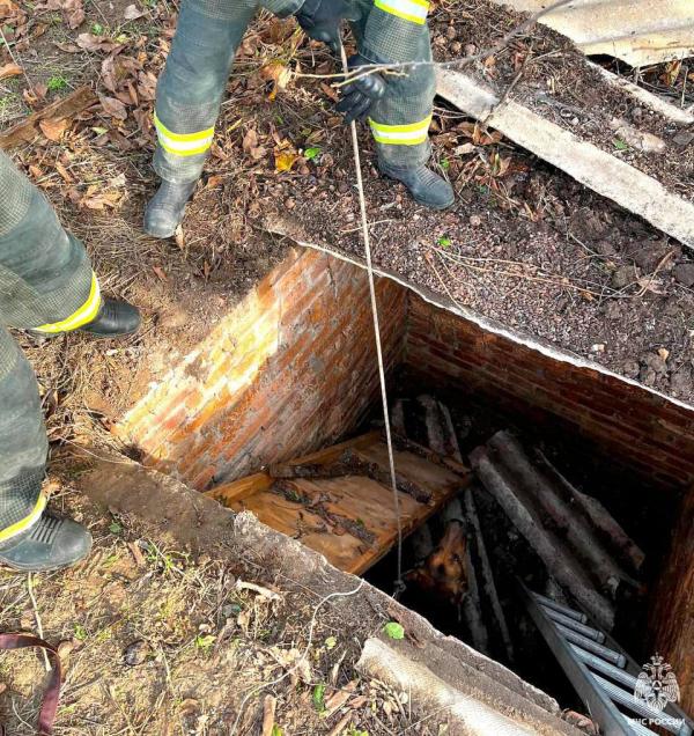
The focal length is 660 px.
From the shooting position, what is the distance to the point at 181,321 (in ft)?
9.71

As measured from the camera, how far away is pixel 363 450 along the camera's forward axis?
439 centimetres

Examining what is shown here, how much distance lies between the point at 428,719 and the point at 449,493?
6.76 feet

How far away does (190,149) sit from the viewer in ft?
9.39

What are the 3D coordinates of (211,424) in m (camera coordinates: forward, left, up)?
(3.21, 0.66, -0.27)

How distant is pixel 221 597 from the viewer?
2.33 metres

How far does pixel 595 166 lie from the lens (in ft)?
9.59

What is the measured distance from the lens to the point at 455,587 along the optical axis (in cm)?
361

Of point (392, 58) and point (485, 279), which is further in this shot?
point (485, 279)

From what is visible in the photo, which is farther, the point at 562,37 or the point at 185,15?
the point at 562,37

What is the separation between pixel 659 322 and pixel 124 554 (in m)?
2.39

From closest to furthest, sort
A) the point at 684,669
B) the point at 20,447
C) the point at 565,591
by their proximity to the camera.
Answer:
1. the point at 20,447
2. the point at 684,669
3. the point at 565,591

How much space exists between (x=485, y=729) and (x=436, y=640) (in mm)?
304

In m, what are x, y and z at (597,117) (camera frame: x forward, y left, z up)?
(2.99, -1.14, 1.14)

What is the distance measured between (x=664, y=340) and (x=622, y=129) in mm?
973

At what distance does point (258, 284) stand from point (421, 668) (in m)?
1.78

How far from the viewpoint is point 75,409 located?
278 centimetres

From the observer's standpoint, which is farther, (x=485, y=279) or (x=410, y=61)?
(x=485, y=279)

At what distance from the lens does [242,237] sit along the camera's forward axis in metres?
3.16

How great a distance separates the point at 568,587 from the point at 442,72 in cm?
291

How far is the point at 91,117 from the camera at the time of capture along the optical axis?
3396 mm

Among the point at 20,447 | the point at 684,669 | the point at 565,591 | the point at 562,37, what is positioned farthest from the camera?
the point at 565,591

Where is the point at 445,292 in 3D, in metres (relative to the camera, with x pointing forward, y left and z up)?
(3.01, -0.45, 0.35)
